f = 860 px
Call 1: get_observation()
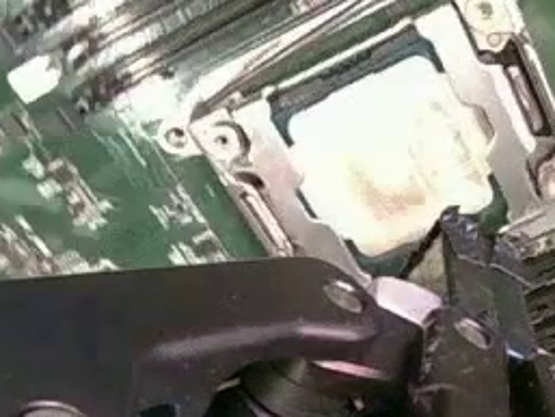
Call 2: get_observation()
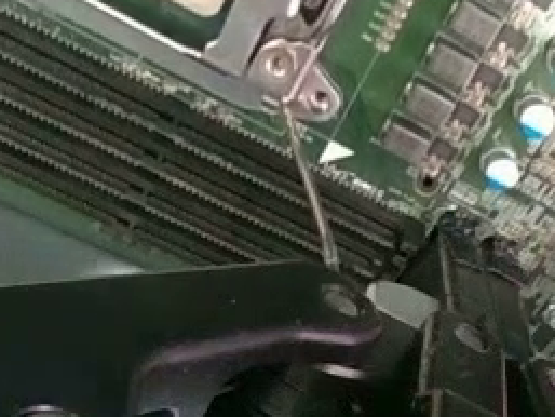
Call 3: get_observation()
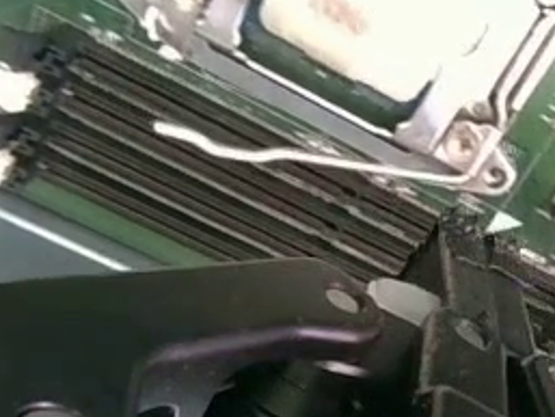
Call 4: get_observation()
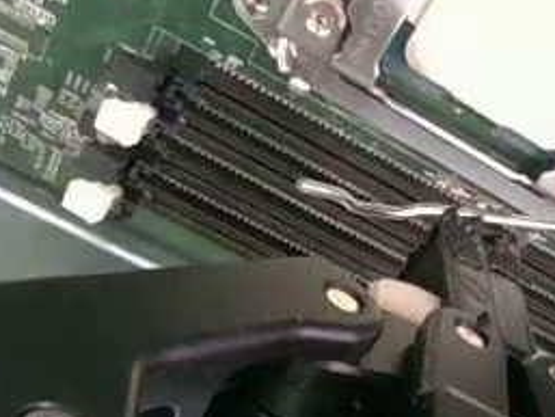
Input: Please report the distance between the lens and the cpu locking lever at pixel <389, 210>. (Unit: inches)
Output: 7.5
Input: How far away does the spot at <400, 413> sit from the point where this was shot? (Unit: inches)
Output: 4.0
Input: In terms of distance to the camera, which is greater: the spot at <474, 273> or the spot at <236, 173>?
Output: spot at <236, 173>
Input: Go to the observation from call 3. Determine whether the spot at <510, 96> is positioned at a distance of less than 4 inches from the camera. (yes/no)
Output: No
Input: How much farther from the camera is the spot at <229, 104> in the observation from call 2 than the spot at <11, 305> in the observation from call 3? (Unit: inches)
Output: 4.9
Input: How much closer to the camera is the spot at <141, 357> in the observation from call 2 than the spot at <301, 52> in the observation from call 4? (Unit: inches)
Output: 3.5
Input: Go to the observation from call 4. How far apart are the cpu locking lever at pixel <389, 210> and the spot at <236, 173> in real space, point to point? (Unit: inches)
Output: 1.4
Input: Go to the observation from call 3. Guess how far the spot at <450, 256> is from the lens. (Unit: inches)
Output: 5.7
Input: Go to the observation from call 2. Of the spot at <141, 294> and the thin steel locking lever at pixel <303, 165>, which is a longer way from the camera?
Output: thin steel locking lever at pixel <303, 165>
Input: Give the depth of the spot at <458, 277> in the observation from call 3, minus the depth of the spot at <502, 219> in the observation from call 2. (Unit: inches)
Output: -3.0
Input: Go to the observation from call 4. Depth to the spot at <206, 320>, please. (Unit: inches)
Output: 3.7
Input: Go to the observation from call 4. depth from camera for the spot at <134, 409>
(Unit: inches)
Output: 3.1
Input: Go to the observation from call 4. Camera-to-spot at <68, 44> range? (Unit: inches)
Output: 7.4
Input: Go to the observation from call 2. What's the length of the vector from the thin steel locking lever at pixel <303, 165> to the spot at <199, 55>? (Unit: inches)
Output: 1.4
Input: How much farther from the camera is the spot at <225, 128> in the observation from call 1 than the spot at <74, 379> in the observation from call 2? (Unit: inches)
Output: 5.4
